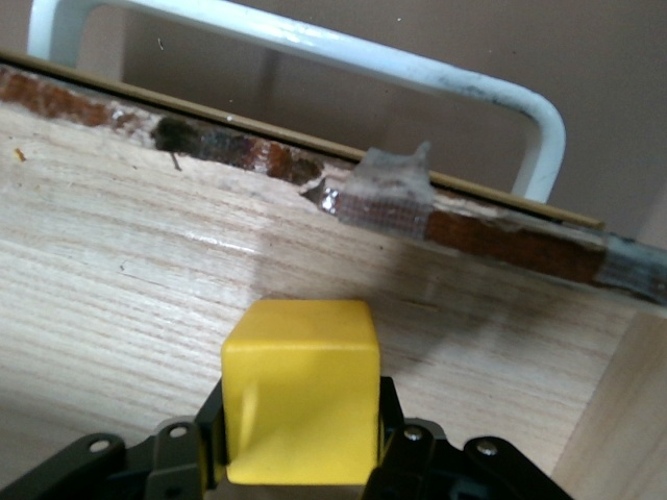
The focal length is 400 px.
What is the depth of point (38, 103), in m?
0.09
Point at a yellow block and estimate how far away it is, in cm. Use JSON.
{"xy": [299, 358], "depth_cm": 12.2}
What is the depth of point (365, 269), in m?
0.17
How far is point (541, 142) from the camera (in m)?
0.12
